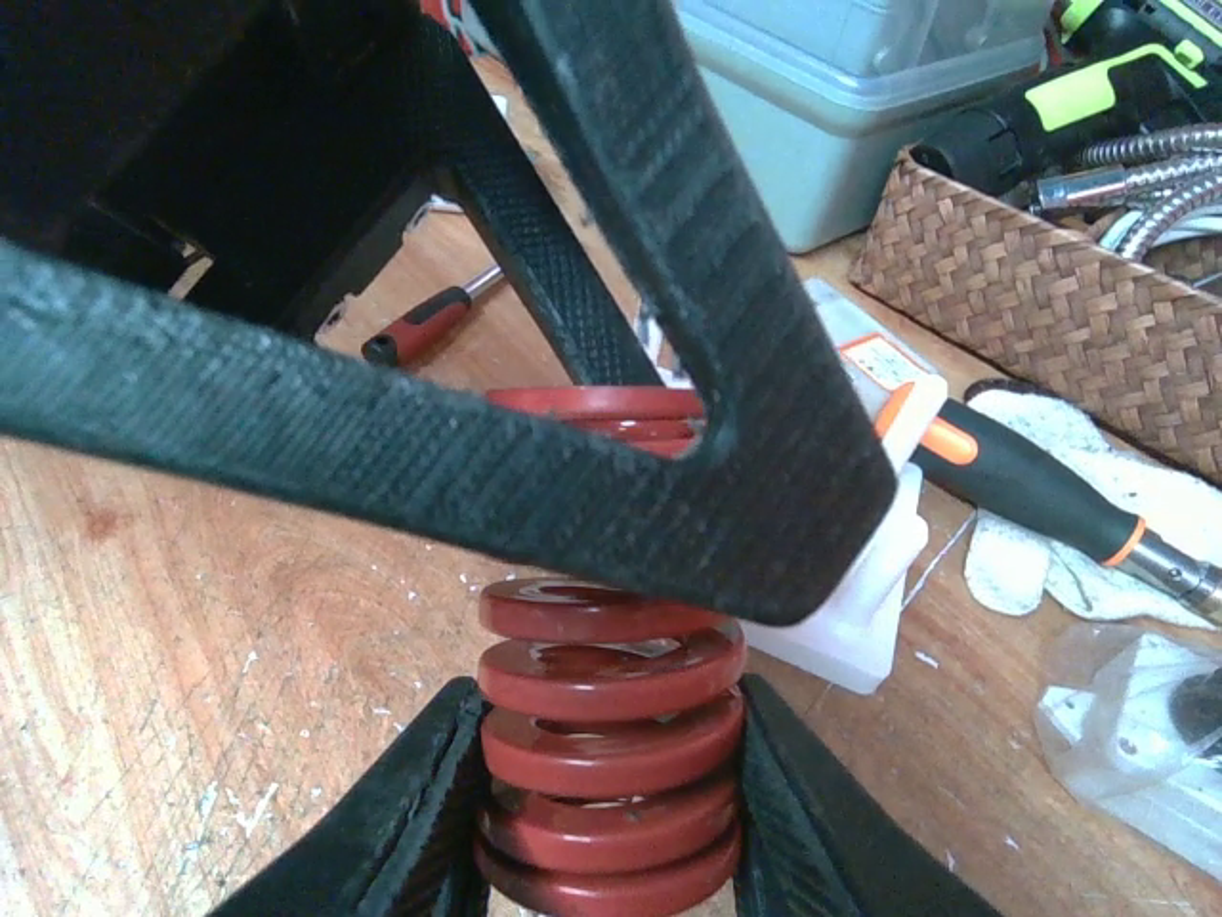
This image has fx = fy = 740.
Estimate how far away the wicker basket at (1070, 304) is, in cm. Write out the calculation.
Physical size ≈ 7.5 cm
Edges: (1030, 379), (1096, 247)
Size in the image = √((1096 - 1030)² + (379 - 247)²) = 148 px
Distance from the camera = focal length · physical size / size in the image = 740 · 7.5 / 148 = 37.5 cm
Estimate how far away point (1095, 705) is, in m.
0.262
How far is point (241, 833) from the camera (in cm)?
22.3
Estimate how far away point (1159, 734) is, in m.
0.245
